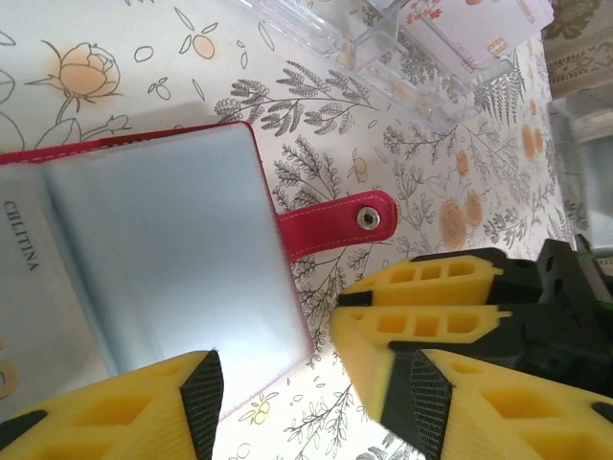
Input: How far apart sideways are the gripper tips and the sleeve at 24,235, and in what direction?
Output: 7.5 cm to the left
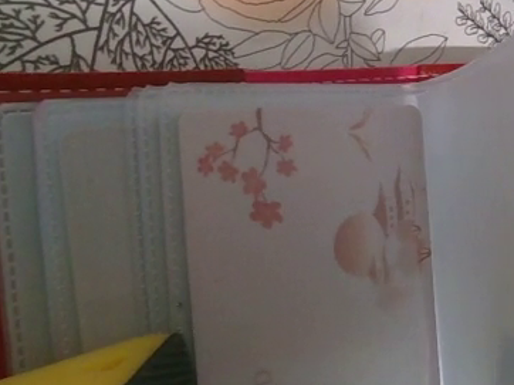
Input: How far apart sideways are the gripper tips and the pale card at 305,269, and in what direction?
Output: 0.7 cm to the left
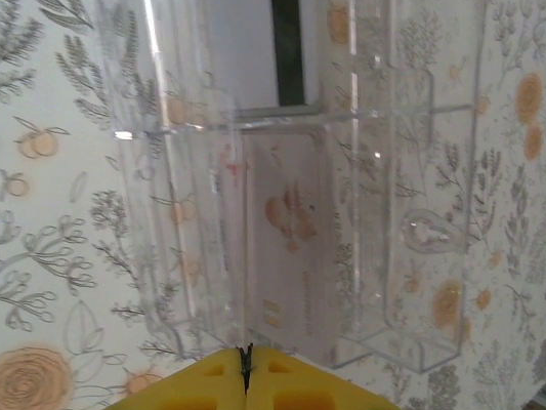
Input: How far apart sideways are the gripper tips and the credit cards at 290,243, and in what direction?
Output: 1.8 cm to the right
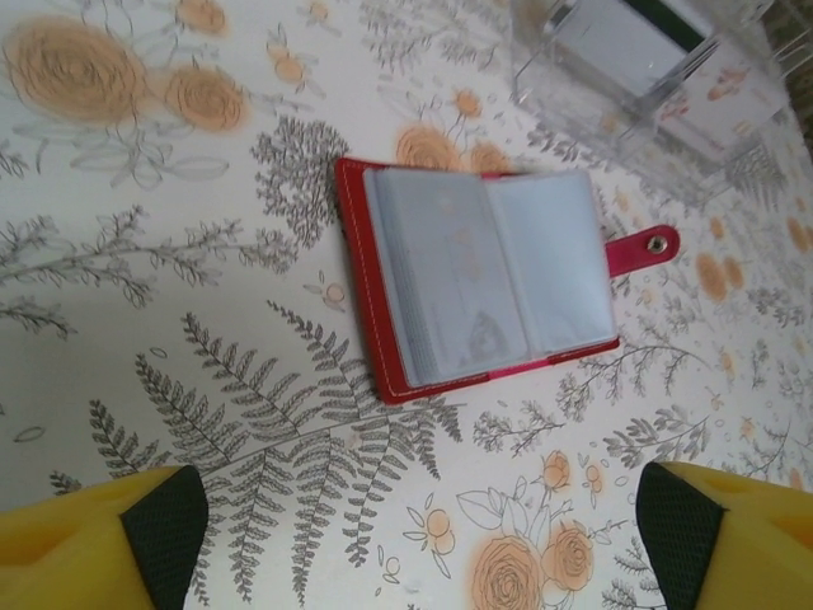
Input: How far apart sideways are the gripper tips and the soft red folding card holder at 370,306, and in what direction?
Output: 1.8 cm to the left
